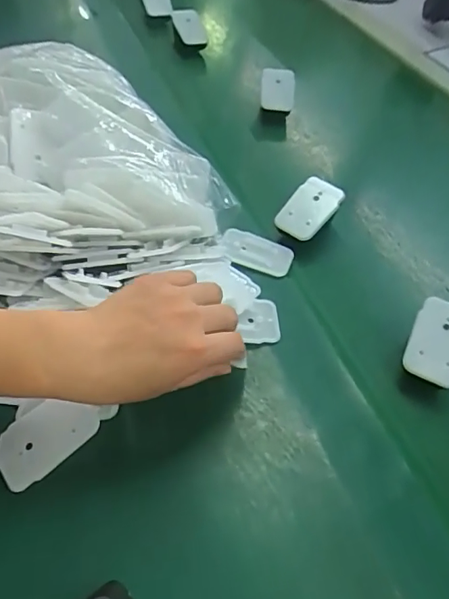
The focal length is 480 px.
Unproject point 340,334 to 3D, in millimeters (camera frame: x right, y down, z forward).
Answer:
(100, 30, 413)

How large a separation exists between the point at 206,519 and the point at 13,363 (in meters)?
0.16

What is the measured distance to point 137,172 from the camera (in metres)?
0.39

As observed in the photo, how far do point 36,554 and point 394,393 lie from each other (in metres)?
0.28

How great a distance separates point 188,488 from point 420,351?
198 mm

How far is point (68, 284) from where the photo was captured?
0.36m

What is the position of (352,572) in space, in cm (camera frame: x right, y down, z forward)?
(8.0, 17.0, 29.8)

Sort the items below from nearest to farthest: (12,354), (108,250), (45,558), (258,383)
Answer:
(12,354) < (45,558) < (258,383) < (108,250)

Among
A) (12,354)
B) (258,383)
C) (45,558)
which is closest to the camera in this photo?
(12,354)

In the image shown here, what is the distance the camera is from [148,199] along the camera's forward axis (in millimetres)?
392

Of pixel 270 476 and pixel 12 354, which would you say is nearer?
pixel 12 354

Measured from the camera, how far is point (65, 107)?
1.361 ft

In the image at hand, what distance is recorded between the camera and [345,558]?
301mm

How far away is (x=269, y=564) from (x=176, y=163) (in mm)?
306

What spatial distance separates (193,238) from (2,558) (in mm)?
277

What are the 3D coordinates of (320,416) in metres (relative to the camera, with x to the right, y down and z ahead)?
(0.070, 0.085, 0.350)

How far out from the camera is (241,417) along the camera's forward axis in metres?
0.35

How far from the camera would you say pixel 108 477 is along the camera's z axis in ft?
1.05

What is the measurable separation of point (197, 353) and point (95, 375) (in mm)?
59

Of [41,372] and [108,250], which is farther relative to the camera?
[108,250]

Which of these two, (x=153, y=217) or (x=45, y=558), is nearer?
(x=45, y=558)

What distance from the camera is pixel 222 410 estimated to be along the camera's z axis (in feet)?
1.14

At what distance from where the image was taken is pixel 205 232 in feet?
1.40
